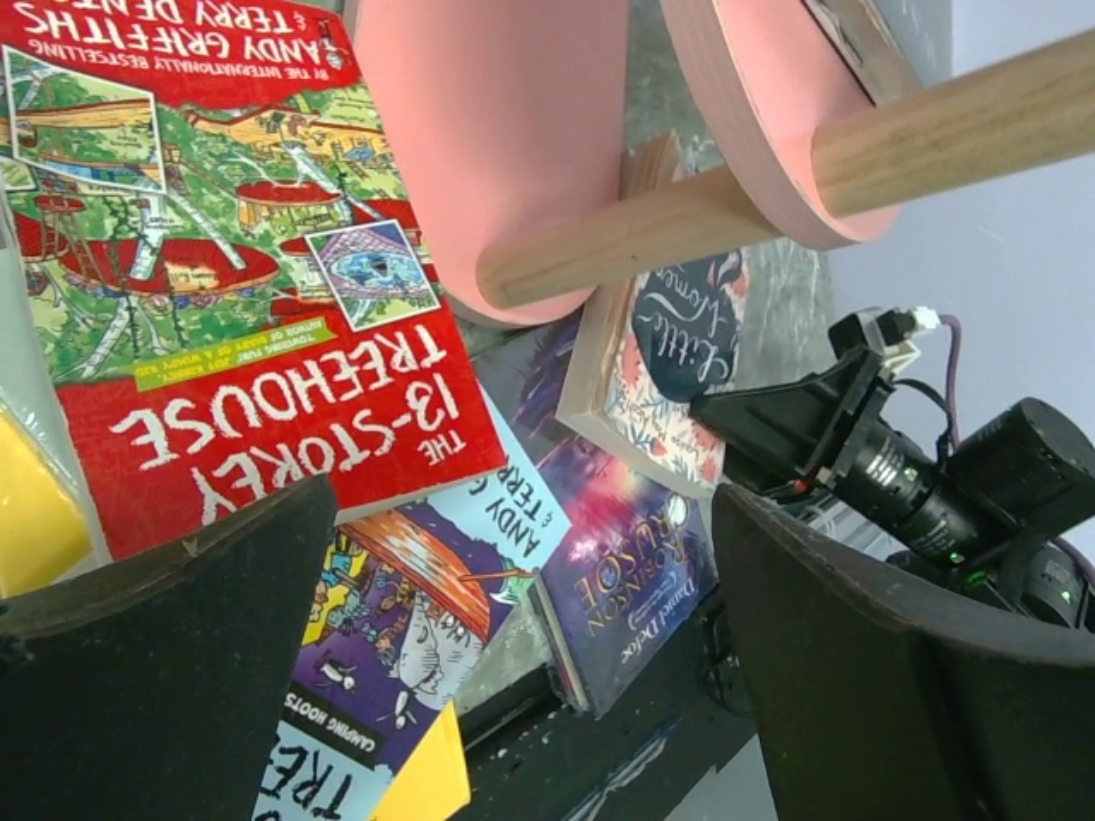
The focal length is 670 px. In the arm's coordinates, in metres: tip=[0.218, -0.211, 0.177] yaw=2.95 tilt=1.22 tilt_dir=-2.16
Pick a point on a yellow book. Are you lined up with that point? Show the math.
Yellow book: pixel (432, 787)
Spot straight below the gripper: (345, 498)
Offset right in the image ≈ 0.099 m
Offset up in the image ≈ -0.127 m
Image right, in the arm's axes = (cos(yaw), sin(yaw)) = (cos(2.95), sin(2.95)) = (-0.982, 0.190)
Image up, in the arm's axes = (-sin(yaw), cos(yaw)) = (-0.190, -0.982)
Move = offset right × image right + offset up × image up = 0.099 × (-0.982, 0.190) + (-0.127) × (-0.190, -0.982) = (-0.073, 0.144) m
New position = tip + move = (0.218, -0.211) + (-0.073, 0.144) = (0.145, -0.067) m
Distance to move = √((-0.073)² + 0.144²) = 0.161 m
Lined up (within 0.02 m)? 0.161 ≥ 0.02, so no
